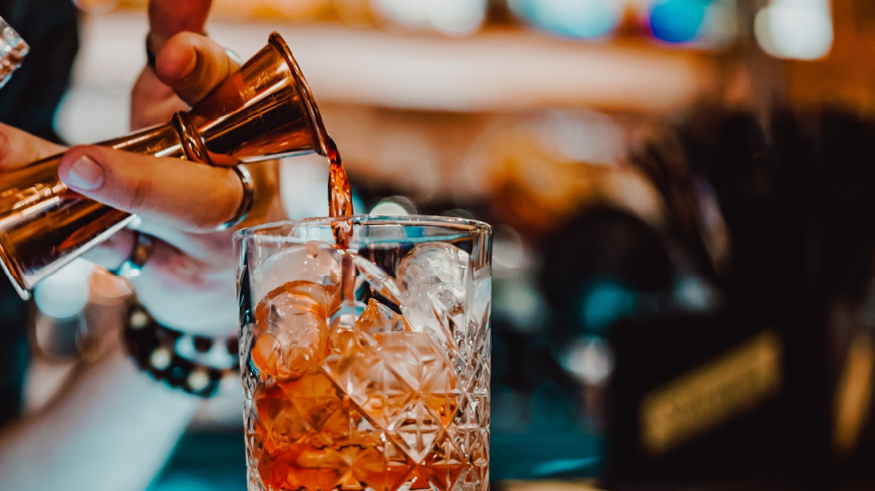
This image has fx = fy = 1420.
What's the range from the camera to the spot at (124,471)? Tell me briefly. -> About 708 mm.
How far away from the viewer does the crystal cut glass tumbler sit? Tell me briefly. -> Roughly 408 mm.
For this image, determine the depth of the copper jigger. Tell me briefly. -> About 442 mm from the camera.
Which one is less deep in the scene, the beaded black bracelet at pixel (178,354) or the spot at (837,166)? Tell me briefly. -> The beaded black bracelet at pixel (178,354) is in front.
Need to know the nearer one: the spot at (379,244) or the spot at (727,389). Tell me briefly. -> The spot at (379,244), it seems.
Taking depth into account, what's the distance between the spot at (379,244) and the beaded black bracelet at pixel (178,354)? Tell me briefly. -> It's about 200 mm.
